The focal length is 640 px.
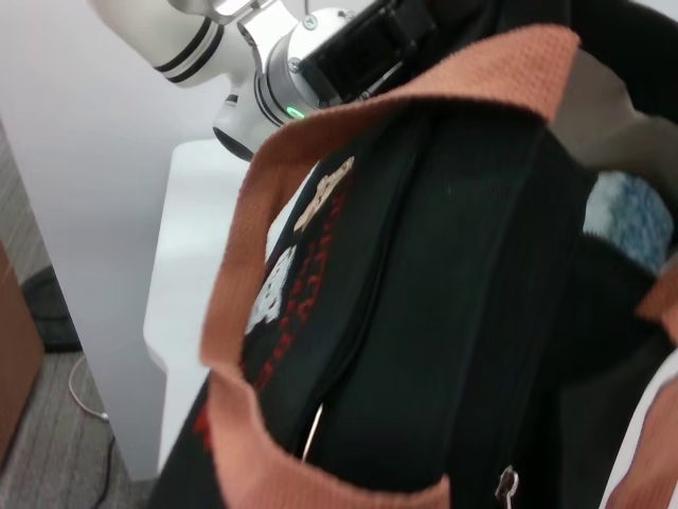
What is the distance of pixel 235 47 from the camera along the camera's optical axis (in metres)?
0.390

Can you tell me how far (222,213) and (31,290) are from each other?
4.109 ft

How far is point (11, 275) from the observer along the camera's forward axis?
1.533 metres

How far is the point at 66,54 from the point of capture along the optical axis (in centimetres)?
77.2

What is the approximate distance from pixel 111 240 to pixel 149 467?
53.0 centimetres

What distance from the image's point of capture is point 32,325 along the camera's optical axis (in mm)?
1611

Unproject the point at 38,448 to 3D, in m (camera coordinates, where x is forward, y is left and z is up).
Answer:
(1.429, 0.678, -0.423)

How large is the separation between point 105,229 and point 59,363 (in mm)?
878

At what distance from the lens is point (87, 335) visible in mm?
1036

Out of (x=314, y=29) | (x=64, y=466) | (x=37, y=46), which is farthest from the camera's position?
(x=64, y=466)

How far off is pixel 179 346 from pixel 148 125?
0.415m

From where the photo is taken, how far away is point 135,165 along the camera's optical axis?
867mm

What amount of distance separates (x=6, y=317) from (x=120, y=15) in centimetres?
131.3

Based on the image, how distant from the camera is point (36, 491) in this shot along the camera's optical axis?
1.336m

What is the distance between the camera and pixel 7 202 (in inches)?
81.18

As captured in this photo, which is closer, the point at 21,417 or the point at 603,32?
the point at 603,32

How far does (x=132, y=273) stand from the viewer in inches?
38.19

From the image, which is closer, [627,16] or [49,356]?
[627,16]

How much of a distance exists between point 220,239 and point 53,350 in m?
1.226

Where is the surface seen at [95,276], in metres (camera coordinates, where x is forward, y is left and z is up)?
(0.967, 0.374, -0.030)

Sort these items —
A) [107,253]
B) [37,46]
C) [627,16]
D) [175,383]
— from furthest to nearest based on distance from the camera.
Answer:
[107,253] > [37,46] > [175,383] > [627,16]

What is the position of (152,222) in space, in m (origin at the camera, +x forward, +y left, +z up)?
(0.921, 0.277, 0.048)

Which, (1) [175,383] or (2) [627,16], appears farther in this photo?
(1) [175,383]
